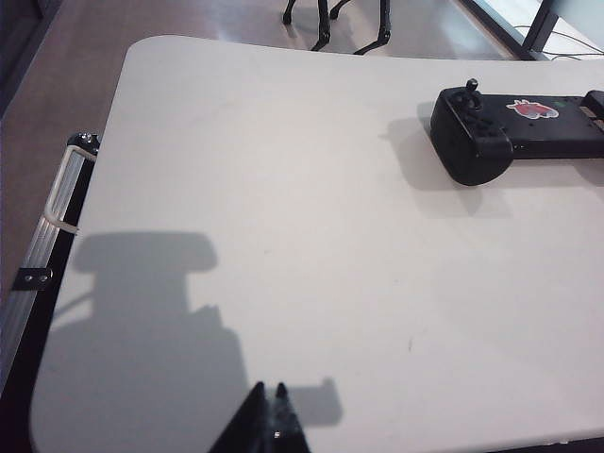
Prompt: how much further back is pixel x=7, y=103 compared to pixel x=406, y=435
In inches, please. Leave out the unit.
Response: 50

Prompt: How far is pixel x=27, y=63 from me, looking through this camera? In inches, please. Leave out the unit.
Response: 66

Prompt: Is pixel x=466, y=248 in front of pixel x=11, y=310, as seen from the camera? Write 1 for yes and 0 for no.
Response: 1

